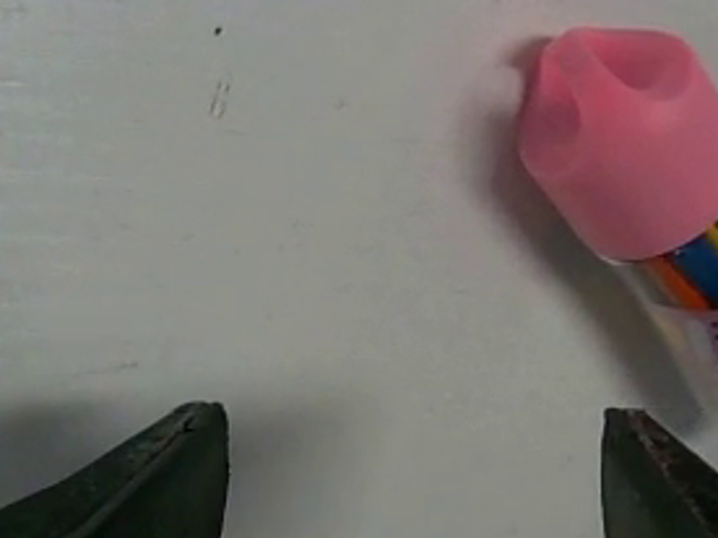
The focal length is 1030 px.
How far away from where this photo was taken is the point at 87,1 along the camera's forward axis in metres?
0.166

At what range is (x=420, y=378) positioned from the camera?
22.4cm

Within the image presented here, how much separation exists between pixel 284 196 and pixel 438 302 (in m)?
0.047

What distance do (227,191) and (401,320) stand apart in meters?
0.051

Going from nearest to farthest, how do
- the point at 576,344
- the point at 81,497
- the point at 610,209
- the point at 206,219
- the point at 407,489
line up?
the point at 81,497
the point at 206,219
the point at 610,209
the point at 407,489
the point at 576,344

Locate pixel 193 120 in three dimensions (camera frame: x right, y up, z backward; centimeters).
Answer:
(-2.8, 2.5, -18.0)

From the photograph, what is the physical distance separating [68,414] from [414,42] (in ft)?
0.316

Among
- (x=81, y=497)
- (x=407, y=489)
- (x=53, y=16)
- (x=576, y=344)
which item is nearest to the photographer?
(x=81, y=497)

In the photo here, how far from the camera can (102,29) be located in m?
0.168

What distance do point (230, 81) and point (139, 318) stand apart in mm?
44

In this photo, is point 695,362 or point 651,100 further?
point 695,362

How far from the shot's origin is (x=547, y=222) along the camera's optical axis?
238mm

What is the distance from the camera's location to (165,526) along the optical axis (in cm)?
11.9

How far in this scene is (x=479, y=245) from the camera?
227mm

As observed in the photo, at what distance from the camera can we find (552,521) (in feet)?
0.863

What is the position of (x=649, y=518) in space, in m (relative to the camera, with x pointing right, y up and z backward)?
(0.032, -0.027, -0.109)

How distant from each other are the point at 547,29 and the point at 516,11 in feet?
0.036

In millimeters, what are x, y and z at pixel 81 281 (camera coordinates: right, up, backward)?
(-46, -2, -174)

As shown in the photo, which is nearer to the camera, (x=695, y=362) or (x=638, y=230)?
(x=638, y=230)

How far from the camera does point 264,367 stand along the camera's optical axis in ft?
0.653

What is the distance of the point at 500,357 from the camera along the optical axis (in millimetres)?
238

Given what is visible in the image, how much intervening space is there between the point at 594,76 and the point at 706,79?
27mm
